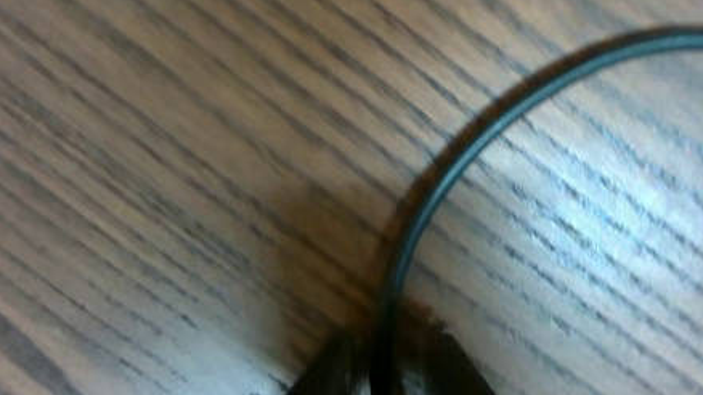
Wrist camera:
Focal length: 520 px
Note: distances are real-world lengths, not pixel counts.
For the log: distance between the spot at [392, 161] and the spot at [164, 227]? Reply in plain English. They're about 4.4 centimeters apart.
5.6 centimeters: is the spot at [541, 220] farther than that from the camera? yep
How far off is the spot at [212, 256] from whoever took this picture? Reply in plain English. About 10.0 centimeters from the camera.
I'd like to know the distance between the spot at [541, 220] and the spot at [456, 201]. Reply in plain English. Estimated: 1.6 centimeters.
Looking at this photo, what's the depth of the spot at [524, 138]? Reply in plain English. It's about 9.2 centimeters away.
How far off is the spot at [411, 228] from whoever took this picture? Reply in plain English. 9.4 centimeters from the camera.
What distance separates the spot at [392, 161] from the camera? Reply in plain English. The depth is 9.4 centimeters.
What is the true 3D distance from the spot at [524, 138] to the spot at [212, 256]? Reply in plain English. I'd say 6.1 centimeters.
